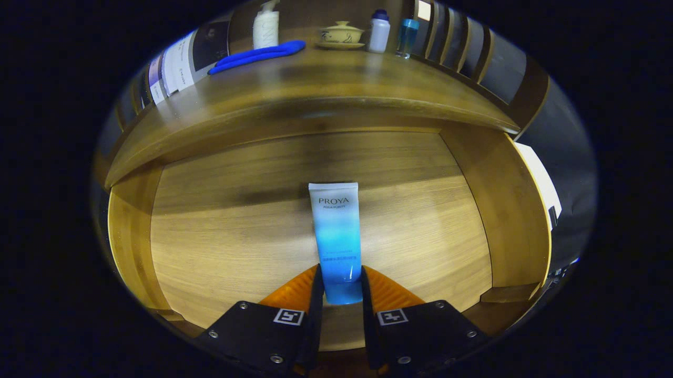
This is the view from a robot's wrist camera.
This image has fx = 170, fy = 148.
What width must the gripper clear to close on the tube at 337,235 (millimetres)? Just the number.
33
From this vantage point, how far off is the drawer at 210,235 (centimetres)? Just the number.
15.3
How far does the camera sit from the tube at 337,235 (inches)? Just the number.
4.9
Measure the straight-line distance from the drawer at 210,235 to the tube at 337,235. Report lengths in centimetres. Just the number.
15.4
